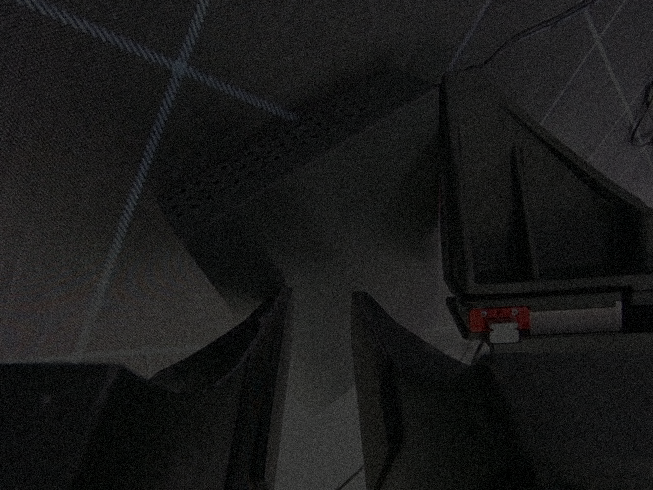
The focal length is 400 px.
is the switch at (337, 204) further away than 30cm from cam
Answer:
No
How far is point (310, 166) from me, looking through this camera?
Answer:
About 12.5cm
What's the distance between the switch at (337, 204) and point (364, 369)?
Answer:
About 6.1cm
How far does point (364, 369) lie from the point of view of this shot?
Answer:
About 10.0cm
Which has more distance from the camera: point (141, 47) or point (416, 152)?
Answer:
Point (416, 152)
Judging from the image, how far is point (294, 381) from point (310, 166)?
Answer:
About 11.2cm
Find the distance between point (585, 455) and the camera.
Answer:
About 2.9cm
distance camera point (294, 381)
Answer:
About 19.2cm
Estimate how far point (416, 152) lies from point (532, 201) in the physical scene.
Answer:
About 4.4cm
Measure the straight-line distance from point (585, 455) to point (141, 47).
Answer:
About 12.0cm
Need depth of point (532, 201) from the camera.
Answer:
About 14.0cm
